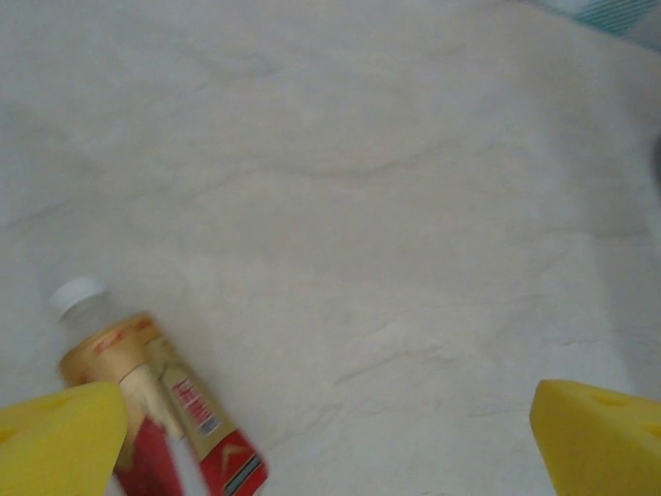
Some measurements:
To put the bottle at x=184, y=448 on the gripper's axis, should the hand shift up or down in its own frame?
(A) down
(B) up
(A) down
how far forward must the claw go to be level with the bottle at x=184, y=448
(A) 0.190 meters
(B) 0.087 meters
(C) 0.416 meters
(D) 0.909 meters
(B) 0.087 meters
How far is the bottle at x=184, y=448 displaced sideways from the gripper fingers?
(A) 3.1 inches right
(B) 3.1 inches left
(B) 3.1 inches left
